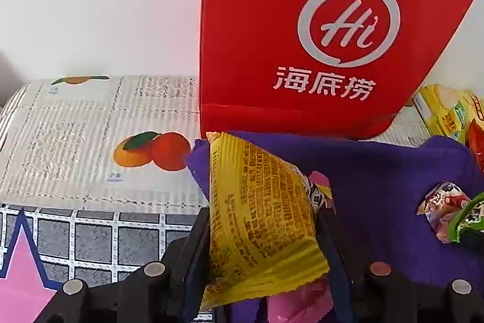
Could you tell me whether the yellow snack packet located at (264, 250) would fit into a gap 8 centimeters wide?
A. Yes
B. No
A.
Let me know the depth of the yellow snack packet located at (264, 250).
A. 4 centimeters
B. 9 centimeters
B.
